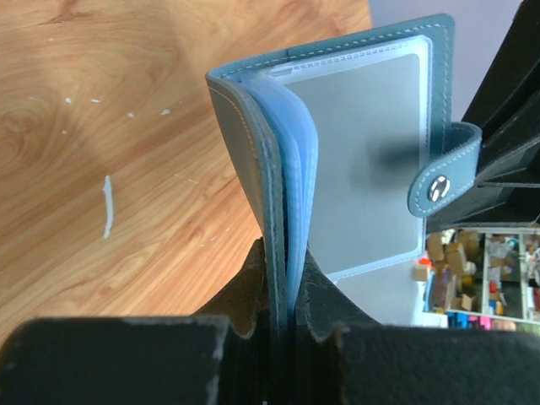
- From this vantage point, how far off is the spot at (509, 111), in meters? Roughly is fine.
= 0.16
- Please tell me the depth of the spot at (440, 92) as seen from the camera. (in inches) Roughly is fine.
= 5
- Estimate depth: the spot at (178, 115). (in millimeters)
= 244
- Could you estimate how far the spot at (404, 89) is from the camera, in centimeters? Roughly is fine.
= 12
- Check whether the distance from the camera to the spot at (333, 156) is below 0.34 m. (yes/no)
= Yes
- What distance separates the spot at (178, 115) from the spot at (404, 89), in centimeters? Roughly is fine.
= 16
